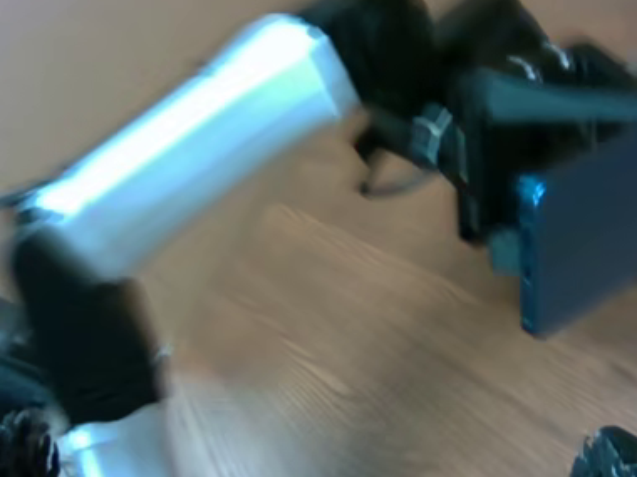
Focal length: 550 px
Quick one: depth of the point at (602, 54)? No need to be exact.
Around 27 cm
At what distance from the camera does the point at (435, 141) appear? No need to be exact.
Around 31 cm
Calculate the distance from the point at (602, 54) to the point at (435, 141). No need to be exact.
Around 9 cm
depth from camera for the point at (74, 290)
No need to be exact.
Around 28 cm
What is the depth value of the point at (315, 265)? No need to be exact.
Around 80 cm
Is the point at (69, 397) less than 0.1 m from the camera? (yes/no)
No
